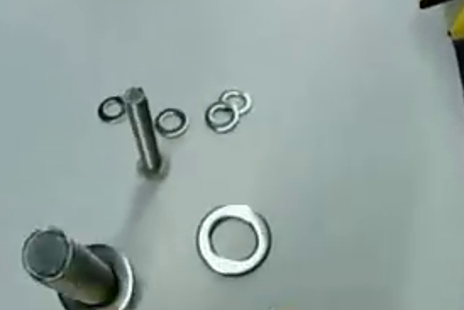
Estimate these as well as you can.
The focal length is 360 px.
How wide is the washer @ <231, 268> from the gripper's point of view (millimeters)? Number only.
35
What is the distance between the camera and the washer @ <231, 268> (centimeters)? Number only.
16.1
